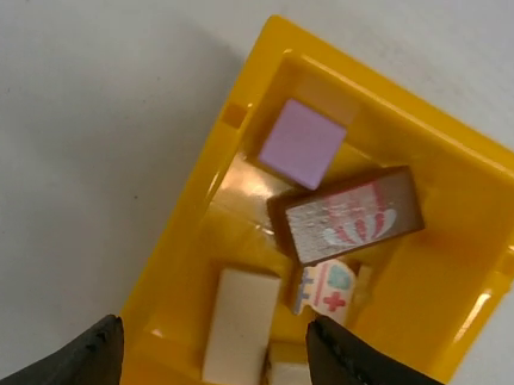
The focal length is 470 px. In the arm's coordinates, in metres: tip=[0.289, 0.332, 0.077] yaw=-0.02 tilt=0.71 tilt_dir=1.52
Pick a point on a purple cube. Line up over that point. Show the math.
Purple cube: at (301, 147)
Spot straight below the gripper: (211, 275)
Gap right in the picture ≈ 0.039 m
Gap up in the picture ≈ 0.060 m
Picture right, in the arm's axes = (cos(yaw), sin(yaw)) = (cos(-0.02), sin(-0.02)) = (1.000, -0.020)
Picture up, in the arm's axes = (-sin(yaw), cos(yaw)) = (0.020, 1.000)
Move = gap right × picture right + gap up × picture up = 0.039 × (1.000, -0.020) + 0.060 × (0.020, 1.000) = (0.040, 0.059) m
Goal = tip + move = (0.289, 0.332) + (0.040, 0.059) = (0.329, 0.391) m
Length of the move = √(0.040² + 0.059²) = 0.071 m
Already lined up (within 0.02 m)? 0.071 ≥ 0.02, so no
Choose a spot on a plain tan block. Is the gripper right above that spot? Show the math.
Plain tan block: at (247, 295)
Spot straight below the gripper: (211, 275)
Gap right in the picture ≈ 0.017 m
Gap up in the picture ≈ -0.009 m
Picture right, in the arm's axes = (cos(yaw), sin(yaw)) = (cos(-0.02), sin(-0.02)) = (1.000, -0.020)
Picture up, in the arm's axes = (-sin(yaw), cos(yaw)) = (0.020, 1.000)
Move = gap right × picture right + gap up × picture up = 0.017 × (1.000, -0.020) + (-0.009) × (0.020, 1.000) = (0.017, -0.009) m
Goal = tip + move = (0.289, 0.332) + (0.017, -0.009) = (0.306, 0.323) m
Length of the move = √(0.017² + (-0.009)²) = 0.019 m
Lined up (within 0.02 m)? 0.019 < 0.02, so yes
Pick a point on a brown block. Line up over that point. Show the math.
Brown block: at (364, 211)
Spot straight below the gripper: (211, 275)
Gap right in the picture ≈ 0.067 m
Gap up in the picture ≈ 0.032 m
Picture right, in the arm's axes = (cos(yaw), sin(yaw)) = (cos(-0.02), sin(-0.02)) = (1.000, -0.020)
Picture up, in the arm's axes = (-sin(yaw), cos(yaw)) = (0.020, 1.000)
Move = gap right × picture right + gap up × picture up = 0.067 × (1.000, -0.020) + 0.032 × (0.020, 1.000) = (0.068, 0.031) m
Goal = tip + move = (0.289, 0.332) + (0.068, 0.031) = (0.357, 0.363) m
Length of the move = √(0.068² + 0.031²) = 0.075 m
Already lined up (within 0.02 m)? 0.075 ≥ 0.02, so no
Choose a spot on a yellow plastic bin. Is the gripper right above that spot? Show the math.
Yellow plastic bin: at (441, 278)
Spot straight below the gripper: (211, 275)
Gap right in the picture ≈ 0.093 m
Gap up in the picture ≈ 0.006 m
Picture right, in the arm's axes = (cos(yaw), sin(yaw)) = (cos(-0.02), sin(-0.02)) = (1.000, -0.020)
Picture up, in the arm's axes = (-sin(yaw), cos(yaw)) = (0.020, 1.000)
Move = gap right × picture right + gap up × picture up = 0.093 × (1.000, -0.020) + 0.006 × (0.020, 1.000) = (0.093, 0.004) m
Goal = tip + move = (0.289, 0.332) + (0.093, 0.004) = (0.382, 0.336) m
Length of the move = √(0.093² + 0.004²) = 0.093 m
Lined up (within 0.02 m)? 0.093 ≥ 0.02, so no
